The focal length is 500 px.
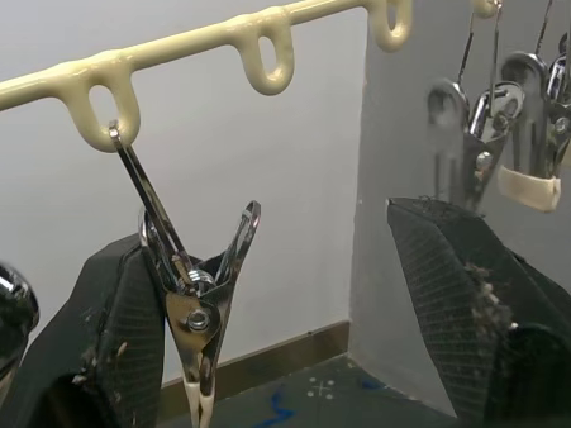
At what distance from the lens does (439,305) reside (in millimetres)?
83

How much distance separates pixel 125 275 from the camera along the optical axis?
0.08 metres

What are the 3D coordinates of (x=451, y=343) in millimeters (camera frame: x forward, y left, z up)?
(80, -26, -20)

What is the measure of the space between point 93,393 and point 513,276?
0.06 metres

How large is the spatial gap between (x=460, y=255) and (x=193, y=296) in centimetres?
5.1

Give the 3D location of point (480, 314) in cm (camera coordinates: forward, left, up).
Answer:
(7.0, -2.6, -1.4)

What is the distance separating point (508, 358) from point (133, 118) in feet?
0.25

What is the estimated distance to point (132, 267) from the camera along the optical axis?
82mm

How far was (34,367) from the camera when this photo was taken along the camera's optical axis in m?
0.06

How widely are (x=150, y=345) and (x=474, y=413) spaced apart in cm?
5.2

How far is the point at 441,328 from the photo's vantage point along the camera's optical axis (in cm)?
8.4

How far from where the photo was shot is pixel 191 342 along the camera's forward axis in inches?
4.06

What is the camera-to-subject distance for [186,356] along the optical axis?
10.5 centimetres

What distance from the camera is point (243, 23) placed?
0.336ft

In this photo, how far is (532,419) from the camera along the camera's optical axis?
0.232 ft

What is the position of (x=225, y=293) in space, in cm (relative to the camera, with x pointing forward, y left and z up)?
(10.2, 1.2, -1.6)
